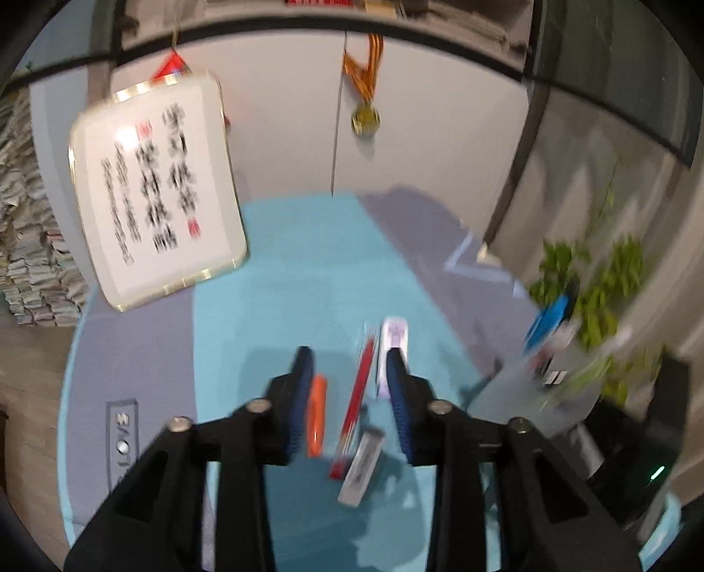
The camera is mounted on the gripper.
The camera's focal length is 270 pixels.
Prompt: Is the camera closer to the medal @ 364,119 than to pixel 376,181?
Response: Yes.

Prompt: is the red pen @ 356,405 closer than 490 millimeters to the camera
Response: Yes.

Prompt: Where along the depth axis is the grey eraser @ 361,466, counting from the camera in mm?
Response: 158 millimeters.

Prompt: I need to know which of pixel 396,107 and the orange pen @ 316,416 is farther from the camera.
Response: Pixel 396,107.

Prompt: Depth to pixel 464,279, please. In mm, please.
Response: 325 millimeters.

Prompt: What's the distance between the framed calligraphy board @ 154,189 and the medal @ 364,119 in mm?
Response: 446 millimeters.

Prompt: What's the straight distance from the orange pen @ 316,416 over to the grey eraser @ 361,466 in mm?
Response: 50 millimeters.

Prompt: Depth reading at the framed calligraphy board @ 154,189 in mm?
Response: 215 millimeters.

